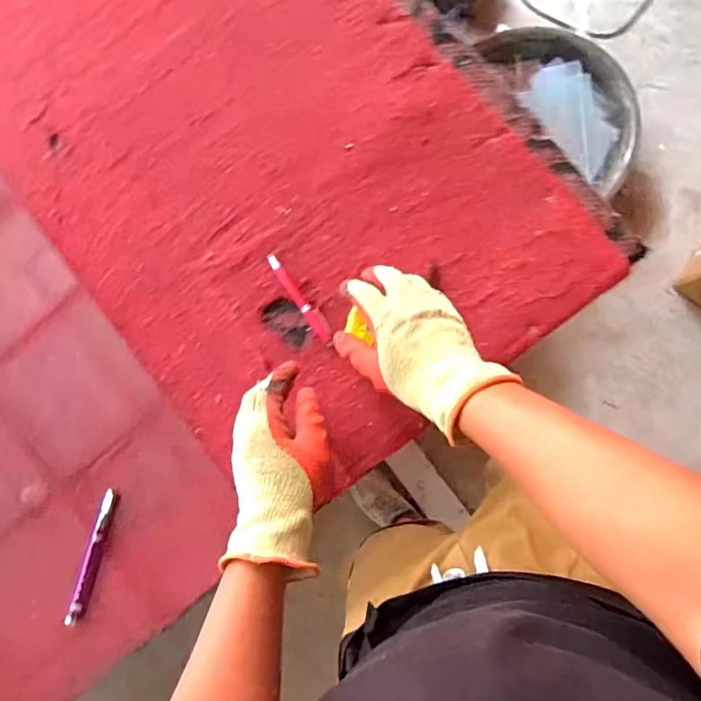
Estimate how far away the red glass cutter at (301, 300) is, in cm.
62.0
